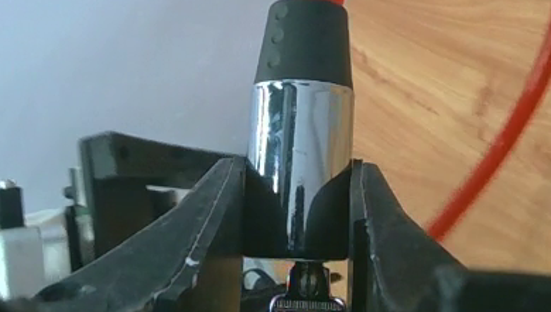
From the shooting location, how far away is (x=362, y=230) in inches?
3.90

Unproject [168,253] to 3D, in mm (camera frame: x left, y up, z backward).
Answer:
(15, -14, -91)

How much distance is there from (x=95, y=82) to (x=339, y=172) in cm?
68.9

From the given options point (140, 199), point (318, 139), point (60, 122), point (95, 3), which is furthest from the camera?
point (60, 122)

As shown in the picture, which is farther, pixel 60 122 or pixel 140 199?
pixel 60 122

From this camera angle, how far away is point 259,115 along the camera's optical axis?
13.6 cm

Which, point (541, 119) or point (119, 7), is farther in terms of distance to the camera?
point (119, 7)

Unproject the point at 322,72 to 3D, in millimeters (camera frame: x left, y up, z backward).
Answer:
(-11, 19, -133)

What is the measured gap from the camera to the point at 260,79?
0.137m

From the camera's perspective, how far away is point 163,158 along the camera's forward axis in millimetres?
307

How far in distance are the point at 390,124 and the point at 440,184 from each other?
0.106 metres

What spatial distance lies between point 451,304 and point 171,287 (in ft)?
0.157

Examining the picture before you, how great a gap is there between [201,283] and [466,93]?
46.0 centimetres

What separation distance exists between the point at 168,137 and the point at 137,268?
2.484 ft

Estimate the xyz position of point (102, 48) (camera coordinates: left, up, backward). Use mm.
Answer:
(214, 134, -758)

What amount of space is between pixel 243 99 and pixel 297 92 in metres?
0.710

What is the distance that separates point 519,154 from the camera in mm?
439

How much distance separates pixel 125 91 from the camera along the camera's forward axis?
2.583 ft

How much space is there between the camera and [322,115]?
13.2 cm

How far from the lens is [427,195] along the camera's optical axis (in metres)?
0.513

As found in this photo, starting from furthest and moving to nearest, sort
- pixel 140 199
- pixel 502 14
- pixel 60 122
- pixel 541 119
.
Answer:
1. pixel 60 122
2. pixel 502 14
3. pixel 541 119
4. pixel 140 199

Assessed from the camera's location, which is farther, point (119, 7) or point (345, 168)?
point (119, 7)

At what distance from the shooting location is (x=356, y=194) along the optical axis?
0.119 m
